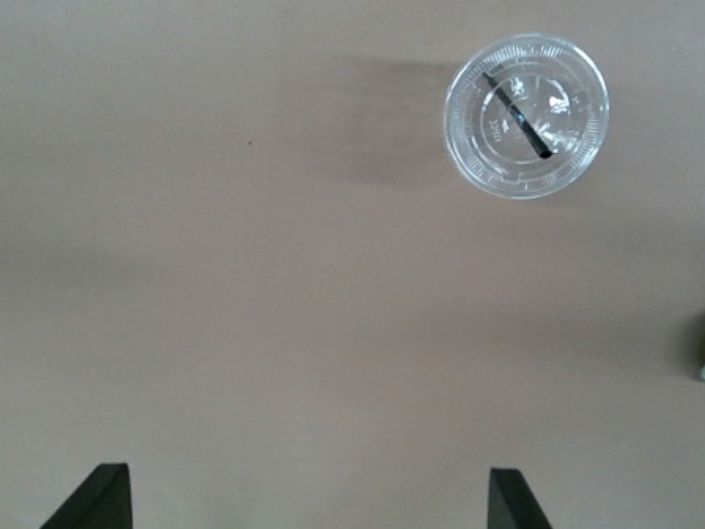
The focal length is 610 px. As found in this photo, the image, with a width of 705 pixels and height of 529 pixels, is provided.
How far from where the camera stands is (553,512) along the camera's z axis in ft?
2.07

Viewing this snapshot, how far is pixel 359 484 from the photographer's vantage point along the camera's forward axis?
633 millimetres

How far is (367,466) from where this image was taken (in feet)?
2.05

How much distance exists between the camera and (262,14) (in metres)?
0.48

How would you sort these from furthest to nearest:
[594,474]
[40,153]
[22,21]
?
[594,474] → [40,153] → [22,21]

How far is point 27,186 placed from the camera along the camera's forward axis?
545 mm

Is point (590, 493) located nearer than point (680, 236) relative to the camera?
No

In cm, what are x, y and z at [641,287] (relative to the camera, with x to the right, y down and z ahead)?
(25.9, 2.0, 54.2)

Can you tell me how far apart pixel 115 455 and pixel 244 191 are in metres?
0.32

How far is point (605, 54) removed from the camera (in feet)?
1.57

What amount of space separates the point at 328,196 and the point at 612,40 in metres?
0.26

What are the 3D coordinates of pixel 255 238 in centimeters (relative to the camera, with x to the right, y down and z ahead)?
(-8.7, -2.3, 54.8)

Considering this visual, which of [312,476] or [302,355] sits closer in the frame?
[302,355]

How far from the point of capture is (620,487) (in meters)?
0.61

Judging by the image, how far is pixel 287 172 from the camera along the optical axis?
1.727 ft

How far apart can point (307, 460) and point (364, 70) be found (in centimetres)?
38.7

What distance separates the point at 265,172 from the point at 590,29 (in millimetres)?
288

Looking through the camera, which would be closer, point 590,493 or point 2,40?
point 2,40

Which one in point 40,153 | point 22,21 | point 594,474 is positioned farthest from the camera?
point 594,474

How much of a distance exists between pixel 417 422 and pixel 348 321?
128mm

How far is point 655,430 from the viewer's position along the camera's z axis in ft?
1.94

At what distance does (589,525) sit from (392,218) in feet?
1.28

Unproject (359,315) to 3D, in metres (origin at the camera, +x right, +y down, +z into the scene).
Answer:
(0.007, 0.047, 0.568)
